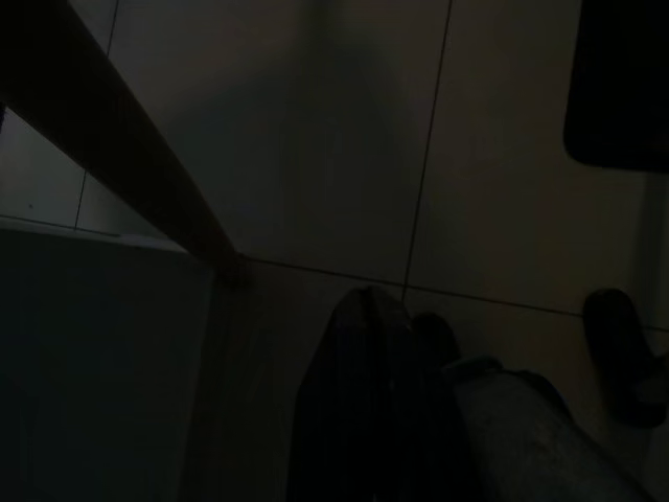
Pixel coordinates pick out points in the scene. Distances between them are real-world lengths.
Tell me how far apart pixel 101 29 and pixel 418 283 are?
70.0 centimetres

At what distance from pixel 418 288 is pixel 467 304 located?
8.0 centimetres

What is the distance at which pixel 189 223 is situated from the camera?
1.171ft

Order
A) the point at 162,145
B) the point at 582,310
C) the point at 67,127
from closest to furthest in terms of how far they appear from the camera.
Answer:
the point at 67,127
the point at 162,145
the point at 582,310

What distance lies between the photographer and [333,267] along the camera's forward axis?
0.677m

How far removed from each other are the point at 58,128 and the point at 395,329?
0.665 ft

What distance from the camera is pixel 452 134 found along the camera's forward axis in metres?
0.667

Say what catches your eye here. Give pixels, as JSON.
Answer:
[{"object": "table leg", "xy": [124, 157]}]

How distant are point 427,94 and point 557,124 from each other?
0.688ft

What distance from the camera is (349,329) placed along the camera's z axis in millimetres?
80

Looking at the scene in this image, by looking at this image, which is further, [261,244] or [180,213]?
[261,244]

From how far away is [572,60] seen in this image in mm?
650

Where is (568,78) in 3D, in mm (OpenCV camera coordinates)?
(366, -269, 651)

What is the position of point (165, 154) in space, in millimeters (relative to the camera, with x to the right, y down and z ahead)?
(-114, -66, 284)

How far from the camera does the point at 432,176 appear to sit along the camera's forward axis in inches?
26.25

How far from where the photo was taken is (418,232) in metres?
0.665

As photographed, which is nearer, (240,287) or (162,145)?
(162,145)

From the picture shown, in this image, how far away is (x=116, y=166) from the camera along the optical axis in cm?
24.7
